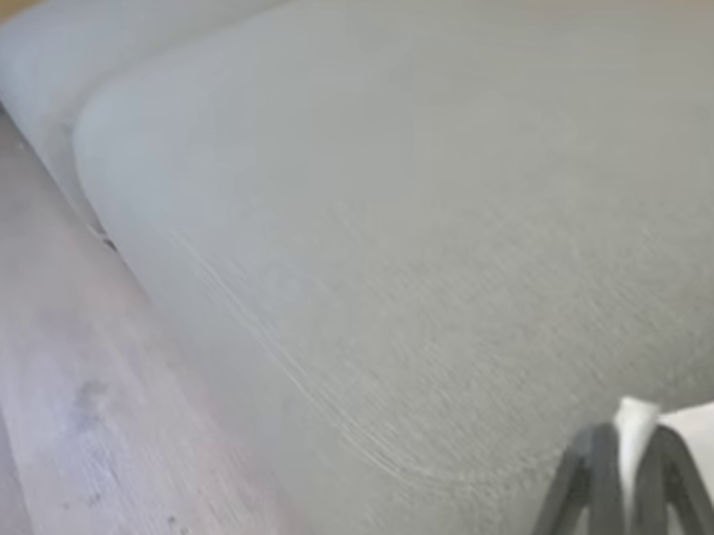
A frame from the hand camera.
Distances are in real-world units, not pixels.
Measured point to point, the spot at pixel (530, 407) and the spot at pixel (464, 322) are 76 millimetres apart.
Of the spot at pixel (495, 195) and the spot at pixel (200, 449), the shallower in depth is the spot at pixel (495, 195).
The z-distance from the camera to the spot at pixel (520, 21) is 836 millimetres.
